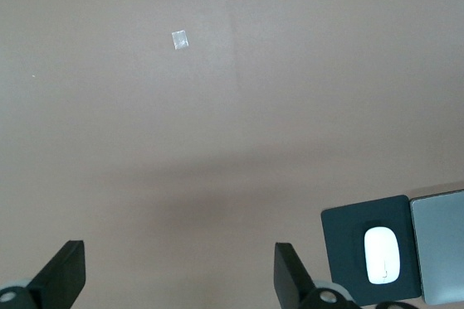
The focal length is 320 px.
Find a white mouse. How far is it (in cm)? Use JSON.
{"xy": [382, 254], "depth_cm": 59.1}
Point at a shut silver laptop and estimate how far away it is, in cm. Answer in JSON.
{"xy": [439, 244], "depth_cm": 58.6}
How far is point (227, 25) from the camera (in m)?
0.566
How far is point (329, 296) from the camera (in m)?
0.107
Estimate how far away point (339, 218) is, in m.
0.595
